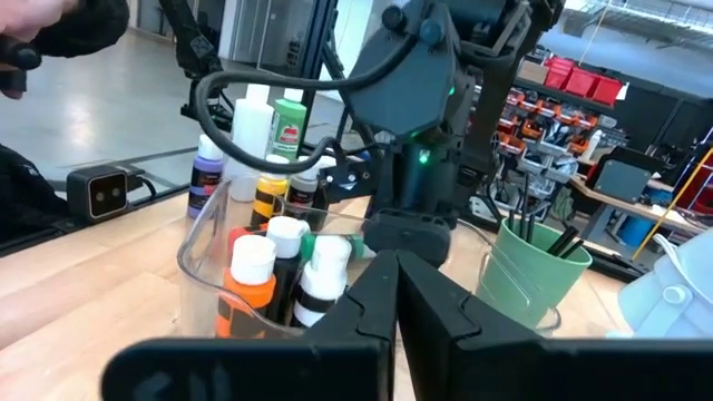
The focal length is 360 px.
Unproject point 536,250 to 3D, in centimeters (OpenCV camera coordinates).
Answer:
(15.7, 4.2, 31.9)

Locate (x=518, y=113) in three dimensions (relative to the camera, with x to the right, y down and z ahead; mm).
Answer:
(911, -506, 2049)

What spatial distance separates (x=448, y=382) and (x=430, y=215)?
22.0 cm

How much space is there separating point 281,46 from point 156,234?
513.7cm

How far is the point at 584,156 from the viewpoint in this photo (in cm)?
203.1

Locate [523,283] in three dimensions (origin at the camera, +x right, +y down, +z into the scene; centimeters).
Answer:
(15.3, 7.6, 33.5)

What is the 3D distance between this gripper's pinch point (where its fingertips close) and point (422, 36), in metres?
0.151

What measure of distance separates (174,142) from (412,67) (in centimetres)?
314.9

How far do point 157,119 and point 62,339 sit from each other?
357.0 centimetres

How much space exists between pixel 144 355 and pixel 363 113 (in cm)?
20.0

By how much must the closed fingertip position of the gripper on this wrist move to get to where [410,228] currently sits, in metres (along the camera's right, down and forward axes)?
(0.023, -0.001, 0.121)

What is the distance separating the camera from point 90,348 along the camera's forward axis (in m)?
0.250

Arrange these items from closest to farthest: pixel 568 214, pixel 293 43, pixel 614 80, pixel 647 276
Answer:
pixel 647 276
pixel 614 80
pixel 568 214
pixel 293 43

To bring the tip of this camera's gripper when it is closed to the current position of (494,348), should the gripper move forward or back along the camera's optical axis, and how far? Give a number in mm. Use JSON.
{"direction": "back", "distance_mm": 64}

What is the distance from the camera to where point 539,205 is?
205.0cm

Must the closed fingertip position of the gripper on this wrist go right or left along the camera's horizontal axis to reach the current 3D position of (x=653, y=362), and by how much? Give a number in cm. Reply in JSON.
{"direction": "right", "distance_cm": 1.8}

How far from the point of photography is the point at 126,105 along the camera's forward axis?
3.404 metres

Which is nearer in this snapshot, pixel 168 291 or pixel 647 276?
pixel 168 291

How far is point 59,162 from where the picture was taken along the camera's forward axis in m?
2.161

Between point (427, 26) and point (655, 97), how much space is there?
14.094 feet

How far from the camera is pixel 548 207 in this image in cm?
206.8

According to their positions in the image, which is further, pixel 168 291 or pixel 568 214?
pixel 568 214

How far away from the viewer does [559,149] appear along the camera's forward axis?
6.413ft

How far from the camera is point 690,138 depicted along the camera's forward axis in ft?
10.854

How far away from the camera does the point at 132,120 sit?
10.162 ft

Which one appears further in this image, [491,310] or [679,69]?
[679,69]

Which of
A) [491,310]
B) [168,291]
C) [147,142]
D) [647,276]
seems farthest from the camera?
[147,142]
